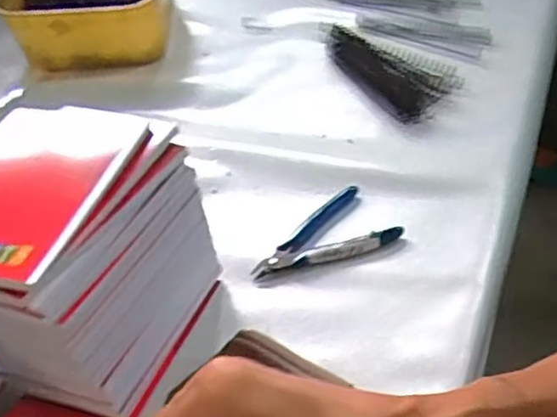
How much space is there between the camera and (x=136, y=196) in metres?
0.383

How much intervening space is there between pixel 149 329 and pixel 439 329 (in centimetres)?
19.3

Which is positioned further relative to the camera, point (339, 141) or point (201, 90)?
point (201, 90)

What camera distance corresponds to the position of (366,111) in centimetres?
63.0

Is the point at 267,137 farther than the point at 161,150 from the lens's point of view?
Yes

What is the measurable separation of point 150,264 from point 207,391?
188 millimetres

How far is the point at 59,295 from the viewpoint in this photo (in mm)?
345

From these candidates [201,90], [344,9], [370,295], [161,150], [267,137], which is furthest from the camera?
[344,9]

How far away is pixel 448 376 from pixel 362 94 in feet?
1.105

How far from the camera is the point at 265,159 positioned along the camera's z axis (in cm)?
60.1

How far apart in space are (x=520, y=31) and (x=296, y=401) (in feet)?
2.125

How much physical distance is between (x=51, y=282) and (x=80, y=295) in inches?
0.87

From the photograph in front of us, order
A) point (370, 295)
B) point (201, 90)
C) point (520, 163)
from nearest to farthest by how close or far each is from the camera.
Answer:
point (370, 295) < point (520, 163) < point (201, 90)

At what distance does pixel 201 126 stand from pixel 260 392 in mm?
425

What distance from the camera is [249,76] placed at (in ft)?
2.312

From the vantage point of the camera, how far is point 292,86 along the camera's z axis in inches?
26.13

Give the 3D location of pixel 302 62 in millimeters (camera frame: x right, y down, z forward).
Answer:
(30, -156, 704)

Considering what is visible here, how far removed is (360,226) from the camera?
52.7 cm

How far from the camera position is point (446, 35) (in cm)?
74.4

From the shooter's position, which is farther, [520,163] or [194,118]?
[194,118]

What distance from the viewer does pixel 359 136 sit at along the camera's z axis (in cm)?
60.5

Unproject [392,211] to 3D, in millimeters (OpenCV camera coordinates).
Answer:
(97, 2, 528)

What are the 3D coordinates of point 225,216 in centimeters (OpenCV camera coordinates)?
(-4.2, 0.9, 57.4)
